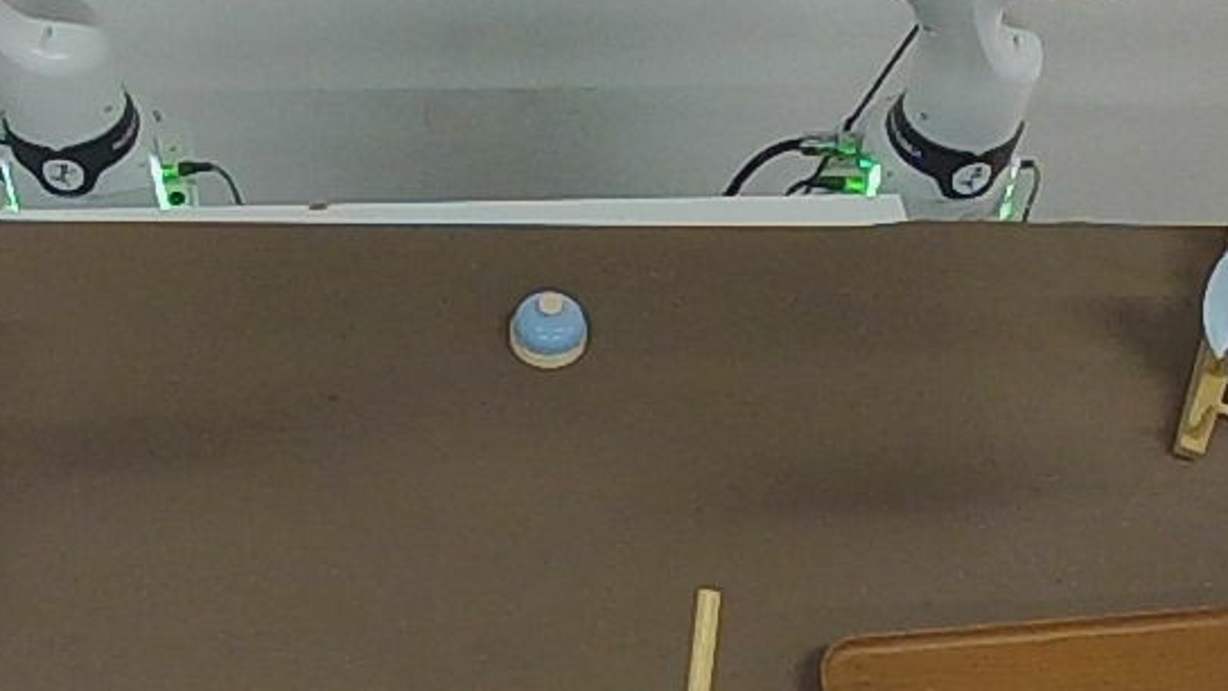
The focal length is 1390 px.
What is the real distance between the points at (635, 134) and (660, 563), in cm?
106.7
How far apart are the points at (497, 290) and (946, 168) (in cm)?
45.0
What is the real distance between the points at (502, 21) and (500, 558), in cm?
100.0
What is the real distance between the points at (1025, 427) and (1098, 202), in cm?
115.4
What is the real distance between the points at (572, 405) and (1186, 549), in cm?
48.2
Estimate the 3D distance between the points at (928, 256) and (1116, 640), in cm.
39.4
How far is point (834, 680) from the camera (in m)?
0.98
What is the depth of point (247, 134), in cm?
193.1
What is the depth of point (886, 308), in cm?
119.8
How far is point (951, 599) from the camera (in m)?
1.02
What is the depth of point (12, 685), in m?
0.97
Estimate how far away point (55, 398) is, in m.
1.12
